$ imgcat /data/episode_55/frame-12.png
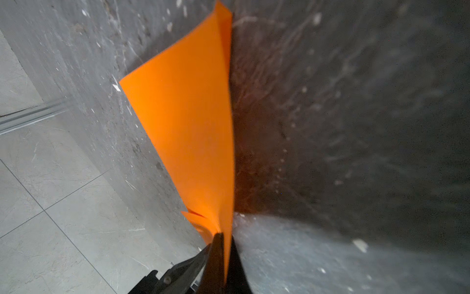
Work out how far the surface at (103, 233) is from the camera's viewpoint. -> 0.598 m
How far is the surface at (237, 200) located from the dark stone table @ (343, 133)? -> 0.068 m
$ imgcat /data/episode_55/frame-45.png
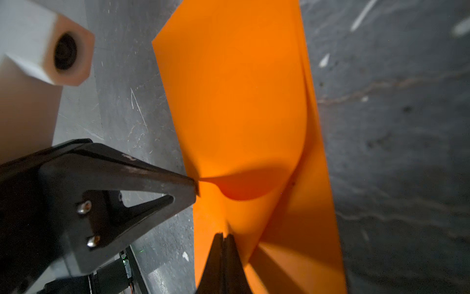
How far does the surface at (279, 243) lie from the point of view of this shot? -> 0.074 m
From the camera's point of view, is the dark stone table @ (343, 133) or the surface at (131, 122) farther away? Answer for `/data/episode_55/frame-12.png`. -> the surface at (131, 122)
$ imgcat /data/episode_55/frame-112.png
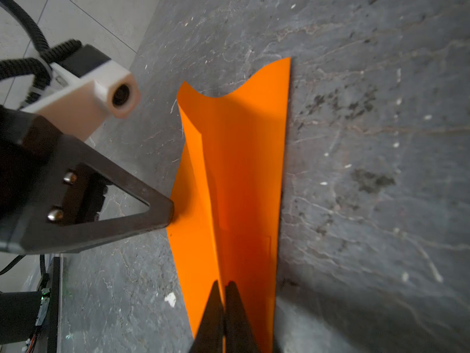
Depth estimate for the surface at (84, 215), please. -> 0.134 m
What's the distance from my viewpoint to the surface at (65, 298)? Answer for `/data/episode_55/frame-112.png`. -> 0.281 m
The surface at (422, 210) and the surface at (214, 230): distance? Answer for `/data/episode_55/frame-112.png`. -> 0.086 m
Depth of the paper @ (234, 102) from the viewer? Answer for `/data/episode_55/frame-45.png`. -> 0.080 m
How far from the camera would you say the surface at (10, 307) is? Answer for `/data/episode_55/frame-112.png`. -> 0.270 m
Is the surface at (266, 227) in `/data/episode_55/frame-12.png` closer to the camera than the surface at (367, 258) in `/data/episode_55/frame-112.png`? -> no
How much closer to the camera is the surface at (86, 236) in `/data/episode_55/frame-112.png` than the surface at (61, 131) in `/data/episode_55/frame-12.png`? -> 0.502 m
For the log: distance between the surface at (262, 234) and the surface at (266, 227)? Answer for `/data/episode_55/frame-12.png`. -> 0.009 m
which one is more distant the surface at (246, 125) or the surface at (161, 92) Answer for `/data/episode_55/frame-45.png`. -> the surface at (161, 92)
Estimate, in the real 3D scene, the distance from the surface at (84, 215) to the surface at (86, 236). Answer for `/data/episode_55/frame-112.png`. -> 0.034 m
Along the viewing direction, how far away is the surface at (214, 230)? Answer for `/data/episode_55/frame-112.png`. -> 0.110 m
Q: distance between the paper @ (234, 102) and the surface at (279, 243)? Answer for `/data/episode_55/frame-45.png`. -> 0.064 m
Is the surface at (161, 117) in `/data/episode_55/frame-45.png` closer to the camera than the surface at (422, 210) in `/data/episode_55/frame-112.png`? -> no
